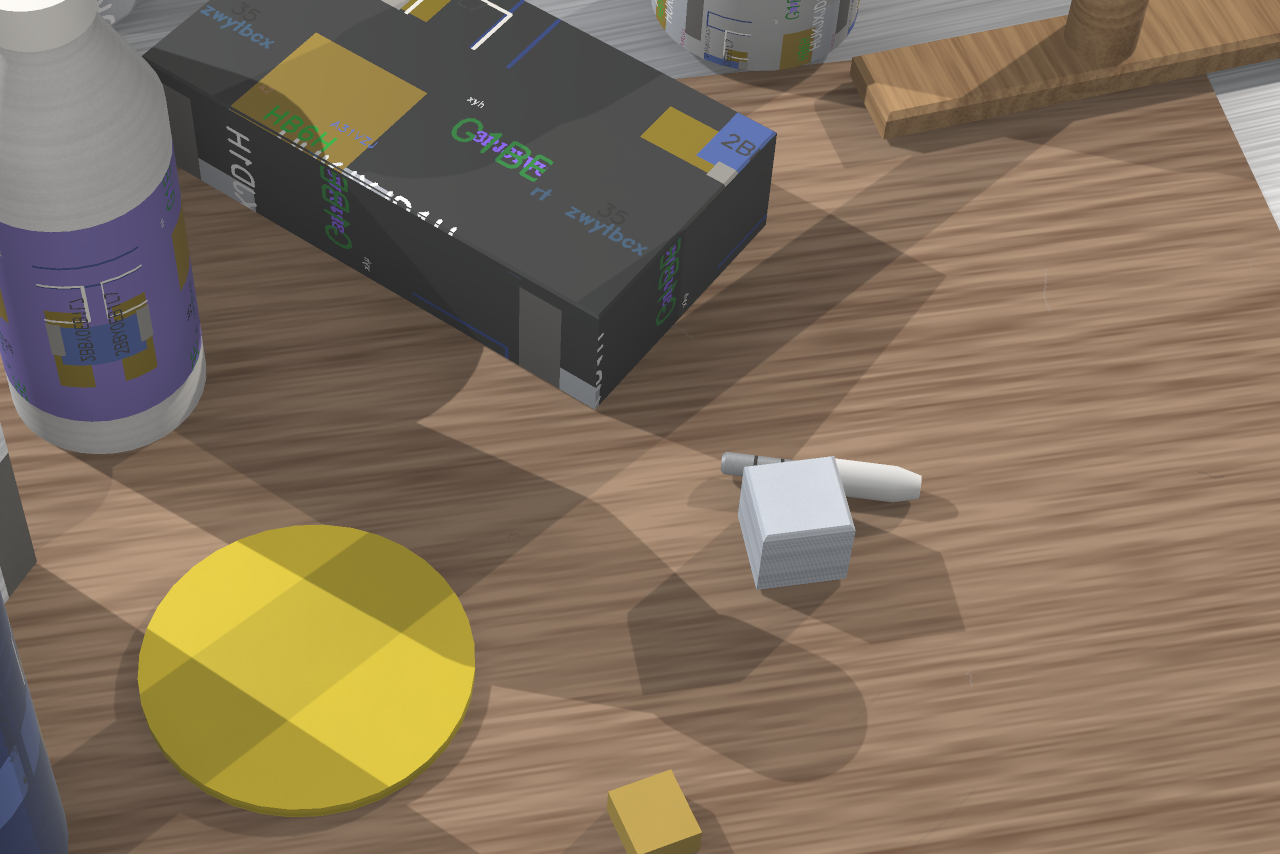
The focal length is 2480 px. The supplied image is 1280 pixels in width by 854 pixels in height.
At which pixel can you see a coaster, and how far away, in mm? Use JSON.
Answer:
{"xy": [306, 670], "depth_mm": 652}

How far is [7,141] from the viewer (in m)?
0.607

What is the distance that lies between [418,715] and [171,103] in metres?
0.214

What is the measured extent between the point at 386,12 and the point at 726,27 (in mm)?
108

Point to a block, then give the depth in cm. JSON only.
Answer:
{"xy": [654, 817], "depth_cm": 62.4}

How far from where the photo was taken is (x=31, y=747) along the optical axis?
22.37 inches

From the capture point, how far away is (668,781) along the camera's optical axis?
24.81 inches

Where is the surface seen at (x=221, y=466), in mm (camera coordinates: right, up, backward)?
(-118, -11, -696)

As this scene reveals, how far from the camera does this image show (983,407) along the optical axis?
0.721 metres

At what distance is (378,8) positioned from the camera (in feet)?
2.468

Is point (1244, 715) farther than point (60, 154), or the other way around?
point (1244, 715)

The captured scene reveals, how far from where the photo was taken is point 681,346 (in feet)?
2.396

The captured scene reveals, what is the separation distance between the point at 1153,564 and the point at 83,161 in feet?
1.013

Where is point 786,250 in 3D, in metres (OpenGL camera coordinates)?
(0.045, 0.054, -0.755)

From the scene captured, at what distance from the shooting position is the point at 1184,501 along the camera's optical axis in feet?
2.308

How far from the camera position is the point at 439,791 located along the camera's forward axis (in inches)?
25.05

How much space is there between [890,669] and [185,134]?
0.883 ft

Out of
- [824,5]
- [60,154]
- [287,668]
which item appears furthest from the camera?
[824,5]

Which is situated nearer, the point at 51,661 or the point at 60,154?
the point at 60,154
